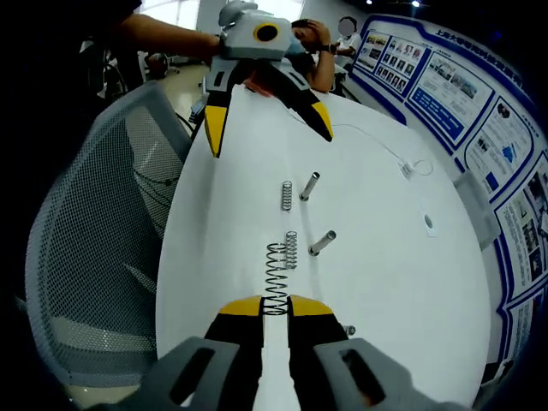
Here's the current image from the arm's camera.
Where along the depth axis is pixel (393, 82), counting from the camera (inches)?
Roughly 78.2in.

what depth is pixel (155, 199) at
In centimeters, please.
Roughly 26.7cm.

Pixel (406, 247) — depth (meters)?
Roughly 0.300m.

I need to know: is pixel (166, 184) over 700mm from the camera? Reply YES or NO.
NO.

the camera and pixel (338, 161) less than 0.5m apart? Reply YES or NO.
YES.

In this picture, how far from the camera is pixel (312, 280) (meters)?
Roughly 0.231m.

